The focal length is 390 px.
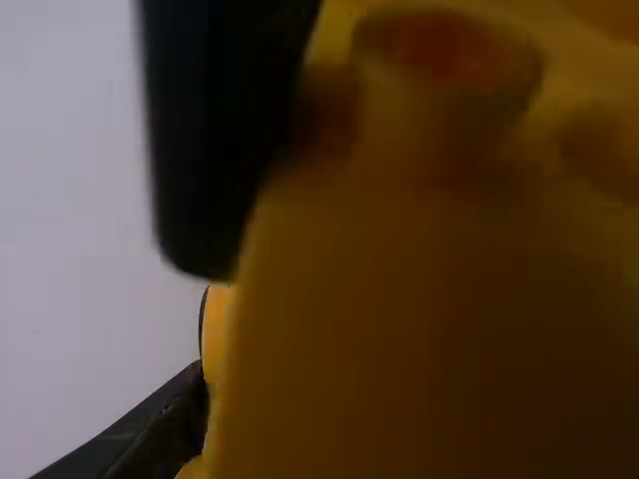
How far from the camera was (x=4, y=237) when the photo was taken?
0.138 meters

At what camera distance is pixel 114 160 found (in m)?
0.159

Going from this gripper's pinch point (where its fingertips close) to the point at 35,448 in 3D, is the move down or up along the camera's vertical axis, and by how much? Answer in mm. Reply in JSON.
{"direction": "down", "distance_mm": 18}

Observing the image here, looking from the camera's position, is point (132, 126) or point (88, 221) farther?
point (132, 126)

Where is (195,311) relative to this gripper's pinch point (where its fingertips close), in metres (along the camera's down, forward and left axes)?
(-0.013, 0.024, 0.041)

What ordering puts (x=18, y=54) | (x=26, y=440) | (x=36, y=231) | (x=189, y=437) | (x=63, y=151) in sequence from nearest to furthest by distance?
(x=189, y=437) < (x=26, y=440) < (x=36, y=231) < (x=63, y=151) < (x=18, y=54)

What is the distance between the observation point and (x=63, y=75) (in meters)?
0.197

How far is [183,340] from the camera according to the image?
114 mm

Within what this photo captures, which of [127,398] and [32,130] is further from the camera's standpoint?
[32,130]

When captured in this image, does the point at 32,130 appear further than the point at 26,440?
Yes

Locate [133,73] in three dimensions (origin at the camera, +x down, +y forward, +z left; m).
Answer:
(-0.086, 0.196, 0.099)

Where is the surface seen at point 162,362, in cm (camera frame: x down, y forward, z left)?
(3.4, 11.0, 4.7)

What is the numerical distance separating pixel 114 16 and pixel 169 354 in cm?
22.3

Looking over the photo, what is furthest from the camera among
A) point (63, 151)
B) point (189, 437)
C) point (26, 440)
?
point (63, 151)

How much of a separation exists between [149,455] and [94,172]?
0.130m

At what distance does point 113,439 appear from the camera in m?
0.060

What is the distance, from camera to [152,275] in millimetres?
127

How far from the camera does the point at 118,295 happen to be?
123mm

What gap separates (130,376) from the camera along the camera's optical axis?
0.108m

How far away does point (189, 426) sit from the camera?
7.7 cm

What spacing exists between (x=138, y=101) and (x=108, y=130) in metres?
0.022

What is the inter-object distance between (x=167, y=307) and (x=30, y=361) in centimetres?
4.0

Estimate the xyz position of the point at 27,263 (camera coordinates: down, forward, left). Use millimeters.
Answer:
(7, 131, 102)

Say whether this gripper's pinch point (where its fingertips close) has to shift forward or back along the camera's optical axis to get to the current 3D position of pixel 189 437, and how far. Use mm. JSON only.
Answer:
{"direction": "back", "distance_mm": 18}

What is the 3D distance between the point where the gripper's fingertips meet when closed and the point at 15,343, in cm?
9.6
